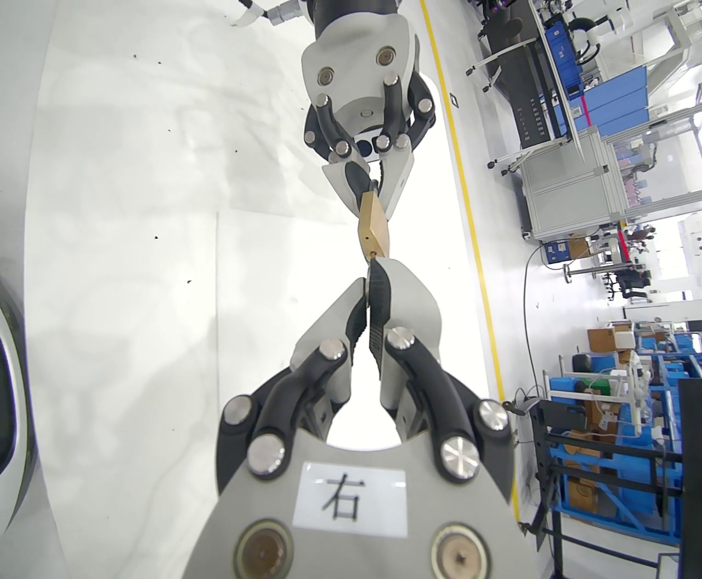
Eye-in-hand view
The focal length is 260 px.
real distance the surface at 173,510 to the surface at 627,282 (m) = 7.37
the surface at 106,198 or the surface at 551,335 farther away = surface at 551,335
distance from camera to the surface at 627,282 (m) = 4.94
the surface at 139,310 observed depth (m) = 0.20
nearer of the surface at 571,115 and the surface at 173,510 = surface at 173,510
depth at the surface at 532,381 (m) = 2.38
